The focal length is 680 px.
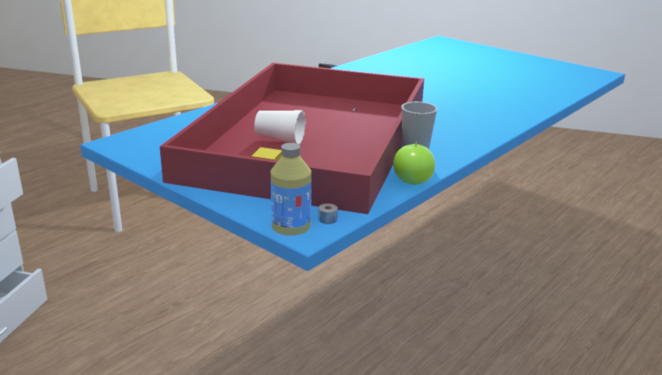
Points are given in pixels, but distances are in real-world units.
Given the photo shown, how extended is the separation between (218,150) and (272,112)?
13.9cm

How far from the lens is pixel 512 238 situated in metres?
2.56

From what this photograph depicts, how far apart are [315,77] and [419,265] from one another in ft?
2.98

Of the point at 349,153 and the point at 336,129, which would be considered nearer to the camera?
the point at 349,153

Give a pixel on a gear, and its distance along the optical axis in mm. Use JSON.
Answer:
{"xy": [328, 213], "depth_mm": 1153}

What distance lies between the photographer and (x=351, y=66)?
2.03 m

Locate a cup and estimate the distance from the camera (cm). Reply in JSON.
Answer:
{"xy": [418, 123], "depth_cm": 135.6}

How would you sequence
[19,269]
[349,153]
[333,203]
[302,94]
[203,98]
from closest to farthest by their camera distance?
[333,203] < [349,153] < [302,94] < [19,269] < [203,98]

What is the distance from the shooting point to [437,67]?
204.0cm

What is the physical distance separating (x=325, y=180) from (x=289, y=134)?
0.880 ft

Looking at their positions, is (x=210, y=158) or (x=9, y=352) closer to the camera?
(x=210, y=158)

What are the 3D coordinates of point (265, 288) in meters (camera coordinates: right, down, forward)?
(-0.214, 0.332, 2.231)

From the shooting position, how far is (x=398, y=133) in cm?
140.2

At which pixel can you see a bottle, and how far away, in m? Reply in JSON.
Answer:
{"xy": [290, 192], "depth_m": 1.089}

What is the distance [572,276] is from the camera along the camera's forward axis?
92.13 inches

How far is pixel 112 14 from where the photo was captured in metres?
2.60

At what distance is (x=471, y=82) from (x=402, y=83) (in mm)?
312

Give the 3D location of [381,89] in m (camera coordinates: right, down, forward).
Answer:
(0.127, -0.247, 1.716)

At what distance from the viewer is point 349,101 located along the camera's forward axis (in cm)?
173.5

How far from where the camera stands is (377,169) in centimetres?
122.2
